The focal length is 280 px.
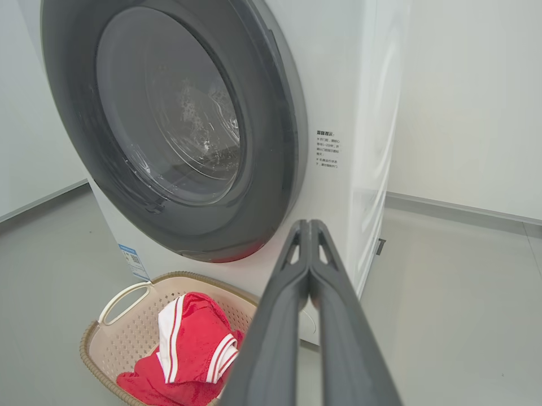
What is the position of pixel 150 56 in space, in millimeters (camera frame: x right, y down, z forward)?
(-174, -212, 431)

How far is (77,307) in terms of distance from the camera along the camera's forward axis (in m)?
0.716

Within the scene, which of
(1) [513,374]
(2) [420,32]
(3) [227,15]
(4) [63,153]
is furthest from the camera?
(4) [63,153]

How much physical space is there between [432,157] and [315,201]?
627 mm

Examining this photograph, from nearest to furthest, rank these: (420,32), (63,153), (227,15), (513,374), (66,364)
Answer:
(227,15)
(513,374)
(66,364)
(420,32)
(63,153)

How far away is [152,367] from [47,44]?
0.509m

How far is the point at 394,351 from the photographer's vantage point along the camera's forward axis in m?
0.525

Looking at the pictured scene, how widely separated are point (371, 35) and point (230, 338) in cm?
44.9

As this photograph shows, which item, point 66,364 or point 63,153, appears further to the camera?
point 63,153

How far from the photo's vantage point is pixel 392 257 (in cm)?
77.7

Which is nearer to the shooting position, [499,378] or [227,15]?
[227,15]

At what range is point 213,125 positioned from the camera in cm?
45.1

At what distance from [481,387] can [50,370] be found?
85.2 cm

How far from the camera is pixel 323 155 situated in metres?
0.341

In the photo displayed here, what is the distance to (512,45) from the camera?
1.981 feet

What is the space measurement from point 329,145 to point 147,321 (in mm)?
494

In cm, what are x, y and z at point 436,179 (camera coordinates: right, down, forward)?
(52.1, -7.7, 83.3)

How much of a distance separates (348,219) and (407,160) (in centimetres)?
61.0

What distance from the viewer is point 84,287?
2.547ft

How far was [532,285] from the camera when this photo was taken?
62.2 cm

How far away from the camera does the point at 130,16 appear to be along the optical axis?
1.250 feet

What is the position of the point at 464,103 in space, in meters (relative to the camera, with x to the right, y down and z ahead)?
(0.516, -0.269, 0.708)
